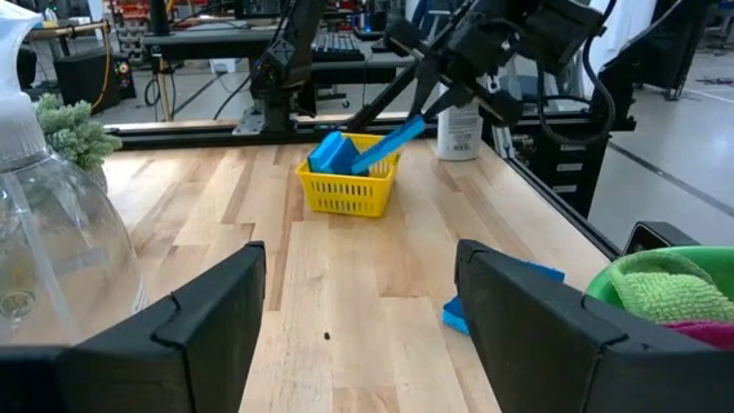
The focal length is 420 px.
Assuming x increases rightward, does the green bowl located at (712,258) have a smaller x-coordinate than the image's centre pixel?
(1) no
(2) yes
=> (1) no
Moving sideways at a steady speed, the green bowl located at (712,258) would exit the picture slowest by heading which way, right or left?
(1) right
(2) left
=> (2) left
